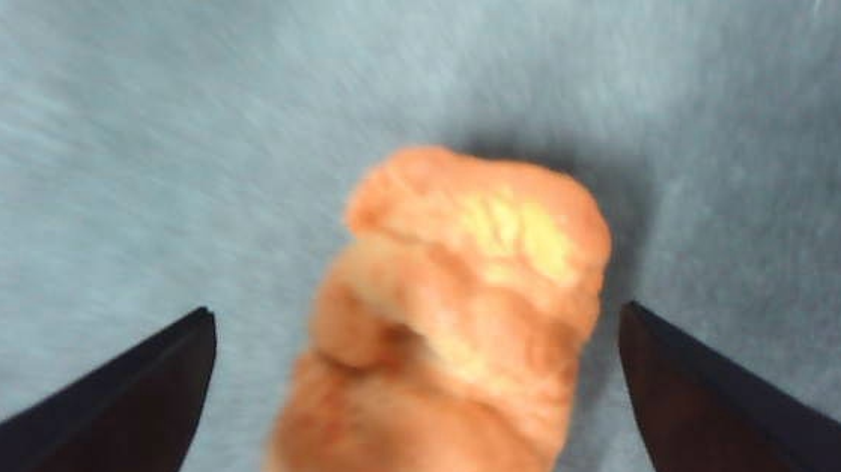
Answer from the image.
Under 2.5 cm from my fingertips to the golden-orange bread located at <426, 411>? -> Yep
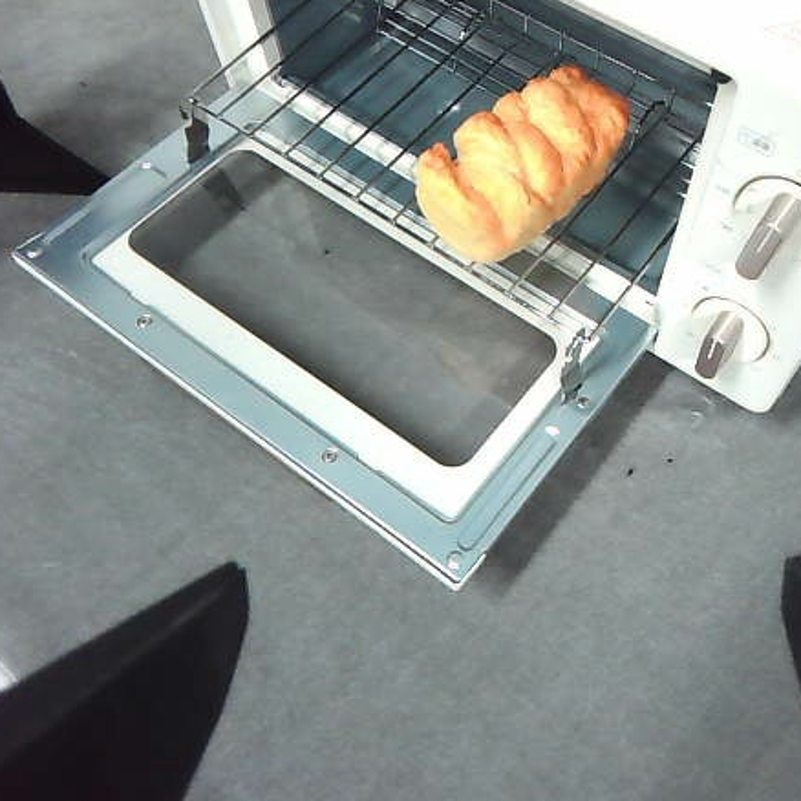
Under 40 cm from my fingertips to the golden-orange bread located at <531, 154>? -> Yep
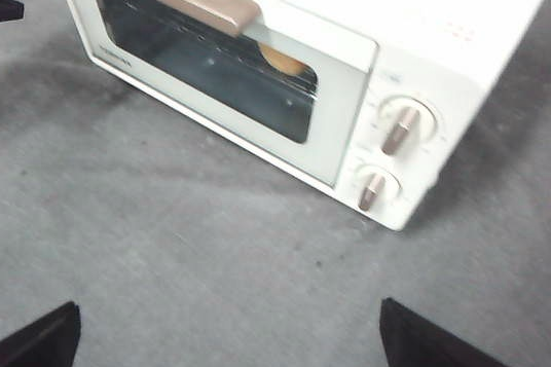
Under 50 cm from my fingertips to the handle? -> Yep
